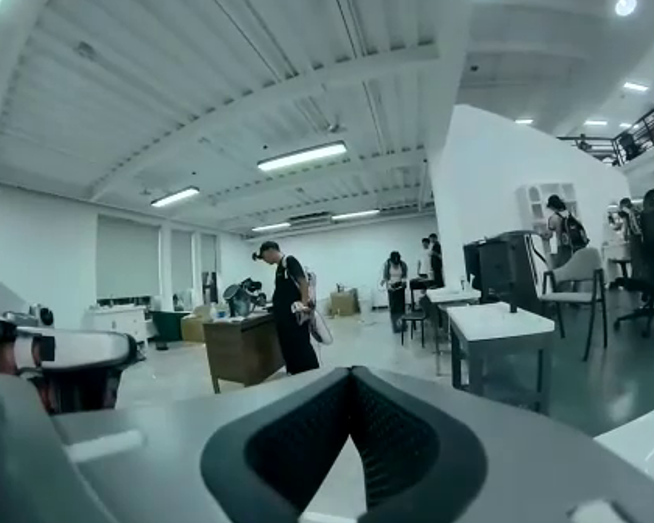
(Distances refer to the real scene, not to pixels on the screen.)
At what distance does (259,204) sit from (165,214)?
7.230 ft

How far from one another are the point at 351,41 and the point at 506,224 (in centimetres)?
339.7

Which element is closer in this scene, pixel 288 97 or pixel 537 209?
pixel 288 97

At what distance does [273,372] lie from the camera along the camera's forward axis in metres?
2.37

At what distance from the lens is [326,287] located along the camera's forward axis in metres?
5.67

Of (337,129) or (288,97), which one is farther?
(337,129)

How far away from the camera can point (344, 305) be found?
582.2 centimetres

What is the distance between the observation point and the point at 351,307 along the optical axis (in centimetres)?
580.9

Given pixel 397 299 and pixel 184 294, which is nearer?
pixel 397 299

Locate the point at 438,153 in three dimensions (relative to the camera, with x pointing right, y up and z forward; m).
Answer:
(1.543, 1.527, 2.890)

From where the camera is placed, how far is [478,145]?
3278 mm

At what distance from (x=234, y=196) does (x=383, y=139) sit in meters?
2.99

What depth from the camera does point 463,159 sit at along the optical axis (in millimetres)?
3310

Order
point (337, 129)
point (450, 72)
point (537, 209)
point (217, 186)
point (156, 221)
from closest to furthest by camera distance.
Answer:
1. point (450, 72)
2. point (337, 129)
3. point (537, 209)
4. point (217, 186)
5. point (156, 221)

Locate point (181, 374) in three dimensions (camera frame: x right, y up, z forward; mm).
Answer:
(-1917, -1468, 2714)

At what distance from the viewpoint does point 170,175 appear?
11.271 feet

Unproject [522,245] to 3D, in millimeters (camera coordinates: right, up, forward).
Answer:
(2130, 165, 2071)

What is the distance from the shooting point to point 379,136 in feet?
9.78

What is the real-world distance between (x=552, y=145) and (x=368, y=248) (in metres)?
4.43

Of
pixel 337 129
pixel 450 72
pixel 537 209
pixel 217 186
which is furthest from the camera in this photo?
pixel 217 186

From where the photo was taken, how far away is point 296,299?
7.068 ft

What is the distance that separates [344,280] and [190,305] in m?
3.65

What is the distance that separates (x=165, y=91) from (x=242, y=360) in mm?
2665
